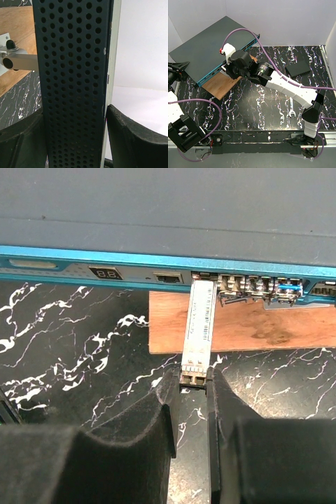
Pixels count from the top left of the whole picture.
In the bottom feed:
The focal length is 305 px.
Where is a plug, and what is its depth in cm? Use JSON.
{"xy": [199, 322], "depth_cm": 14.7}
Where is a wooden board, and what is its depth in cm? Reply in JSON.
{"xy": [304, 327], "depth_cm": 44.8}
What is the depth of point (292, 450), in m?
0.032
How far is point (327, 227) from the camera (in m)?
0.147
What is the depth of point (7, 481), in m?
0.030
